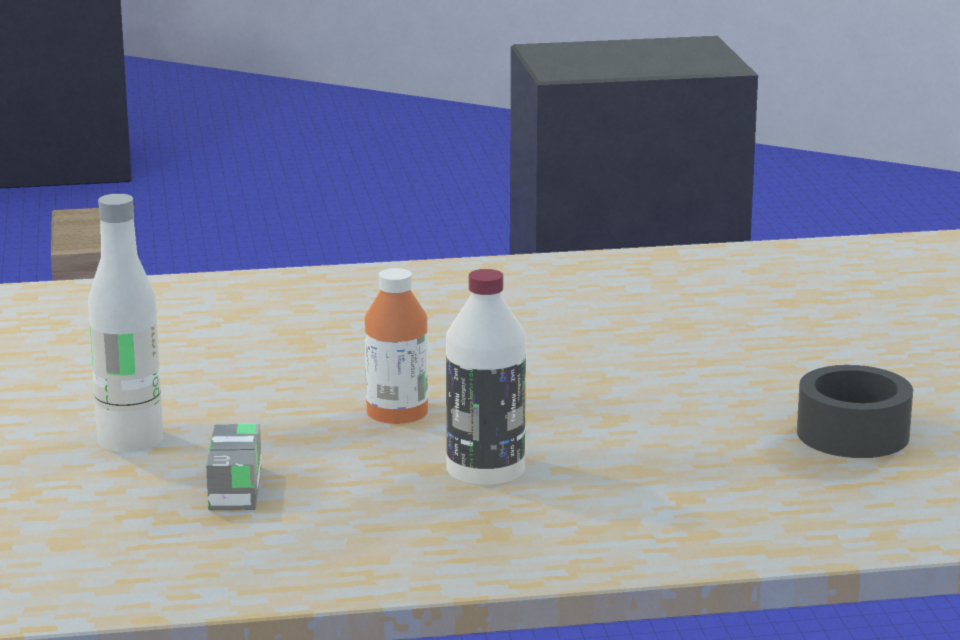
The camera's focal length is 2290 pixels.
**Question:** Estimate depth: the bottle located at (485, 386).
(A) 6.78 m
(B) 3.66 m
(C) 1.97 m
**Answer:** C

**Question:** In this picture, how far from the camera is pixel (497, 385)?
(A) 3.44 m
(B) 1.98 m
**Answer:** B

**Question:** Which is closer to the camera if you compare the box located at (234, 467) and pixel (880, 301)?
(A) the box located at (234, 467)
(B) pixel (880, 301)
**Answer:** A

